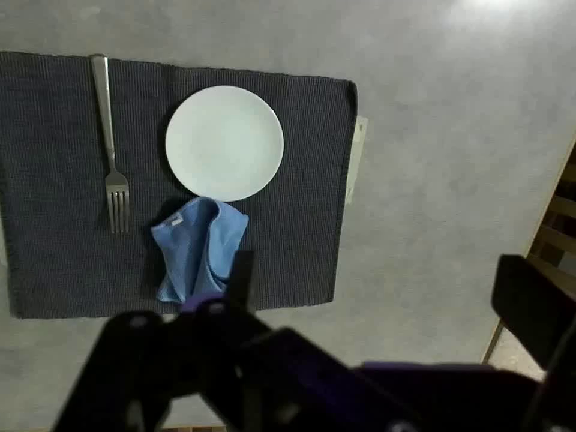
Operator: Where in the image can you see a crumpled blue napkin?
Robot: column 198, row 246
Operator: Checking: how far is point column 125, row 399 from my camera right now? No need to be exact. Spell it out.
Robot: eighty-three millimetres
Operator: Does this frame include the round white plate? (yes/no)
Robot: yes
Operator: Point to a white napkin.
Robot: white napkin not visible
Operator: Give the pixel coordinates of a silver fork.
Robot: column 104, row 111
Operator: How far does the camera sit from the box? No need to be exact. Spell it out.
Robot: box not visible
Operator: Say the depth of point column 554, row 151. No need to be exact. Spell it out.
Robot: six hundred thirty-nine millimetres
